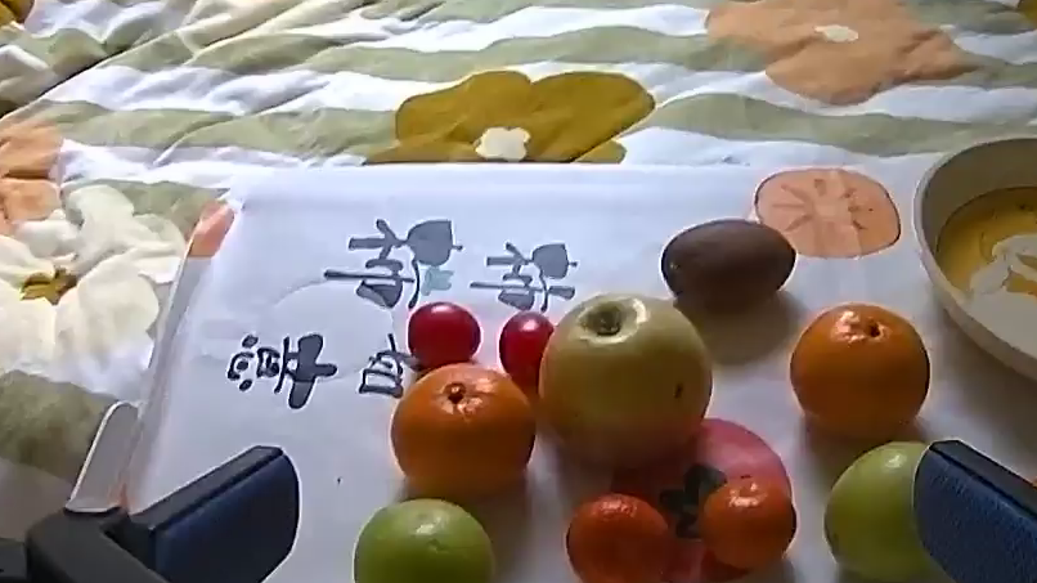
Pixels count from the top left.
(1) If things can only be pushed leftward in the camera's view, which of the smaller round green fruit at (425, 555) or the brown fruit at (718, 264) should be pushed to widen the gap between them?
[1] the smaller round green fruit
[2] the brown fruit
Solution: [1]
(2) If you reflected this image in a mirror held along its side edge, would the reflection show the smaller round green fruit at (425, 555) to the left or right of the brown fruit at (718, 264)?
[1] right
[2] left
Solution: [1]
